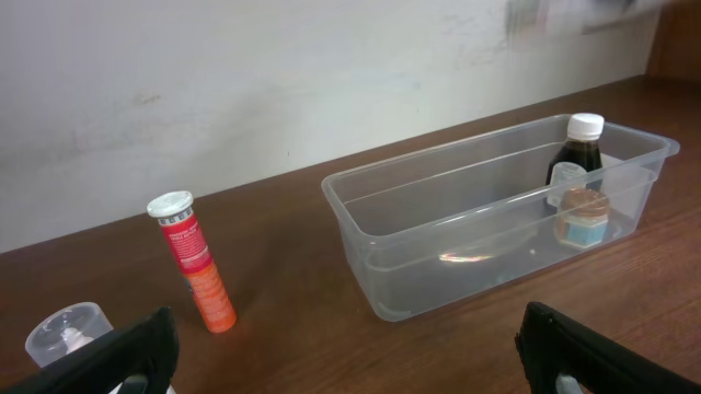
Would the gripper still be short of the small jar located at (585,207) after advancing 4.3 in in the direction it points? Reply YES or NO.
YES
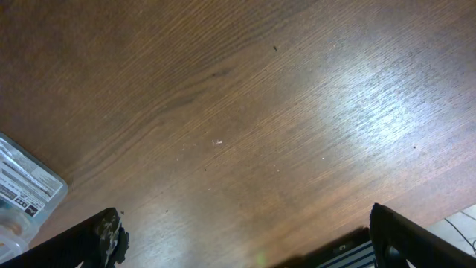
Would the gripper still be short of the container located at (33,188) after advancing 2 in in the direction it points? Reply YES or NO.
YES
